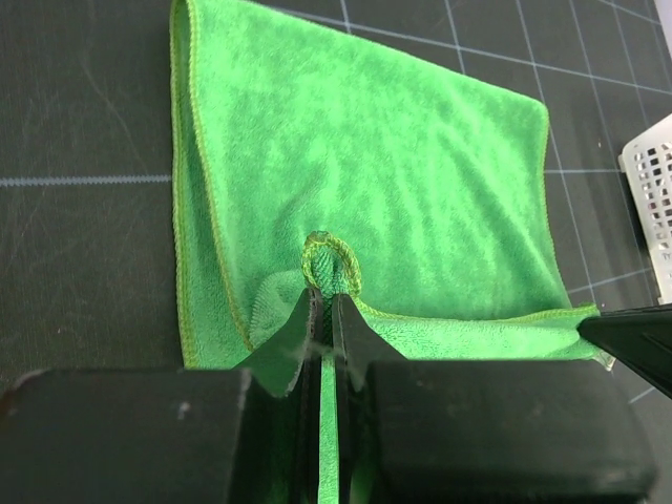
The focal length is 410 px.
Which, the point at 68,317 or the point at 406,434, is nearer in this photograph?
the point at 406,434

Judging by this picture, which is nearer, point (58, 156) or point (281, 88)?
point (58, 156)

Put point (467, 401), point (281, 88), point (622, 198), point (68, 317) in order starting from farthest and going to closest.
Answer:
point (622, 198) → point (281, 88) → point (68, 317) → point (467, 401)

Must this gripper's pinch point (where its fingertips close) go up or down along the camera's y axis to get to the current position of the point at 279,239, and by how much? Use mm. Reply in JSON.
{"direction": "up", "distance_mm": 26}

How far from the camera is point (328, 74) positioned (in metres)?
0.26

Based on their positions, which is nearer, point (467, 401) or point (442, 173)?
point (467, 401)

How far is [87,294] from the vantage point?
176mm

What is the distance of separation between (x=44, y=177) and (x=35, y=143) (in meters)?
0.02

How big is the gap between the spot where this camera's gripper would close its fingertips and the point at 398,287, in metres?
0.12

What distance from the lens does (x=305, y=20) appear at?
24.8 centimetres

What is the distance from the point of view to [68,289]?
173mm

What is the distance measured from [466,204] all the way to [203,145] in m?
0.19

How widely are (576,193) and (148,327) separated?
38.1 cm

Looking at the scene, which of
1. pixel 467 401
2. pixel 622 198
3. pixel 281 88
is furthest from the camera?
pixel 622 198

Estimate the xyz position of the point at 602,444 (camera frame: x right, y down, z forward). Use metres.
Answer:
(0.020, 0.014, 0.030)

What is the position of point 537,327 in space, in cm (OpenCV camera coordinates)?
(12.7, 4.6, 26.1)

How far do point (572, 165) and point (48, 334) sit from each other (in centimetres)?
42.8

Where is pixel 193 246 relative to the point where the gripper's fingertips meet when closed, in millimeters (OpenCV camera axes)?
(-67, -22, 52)

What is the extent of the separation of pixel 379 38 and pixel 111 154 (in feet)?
0.67

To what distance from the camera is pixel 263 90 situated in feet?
0.76

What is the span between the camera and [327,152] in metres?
0.25

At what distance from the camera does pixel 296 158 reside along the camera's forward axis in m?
0.24

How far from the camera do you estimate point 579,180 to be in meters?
0.39

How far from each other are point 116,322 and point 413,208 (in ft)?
0.61

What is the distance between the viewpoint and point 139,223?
0.19 metres

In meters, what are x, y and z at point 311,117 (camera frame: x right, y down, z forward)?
(-0.015, -0.082, 0.247)

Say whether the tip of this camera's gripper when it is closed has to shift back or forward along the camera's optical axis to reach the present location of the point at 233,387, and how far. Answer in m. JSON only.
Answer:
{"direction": "back", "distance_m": 0.113}
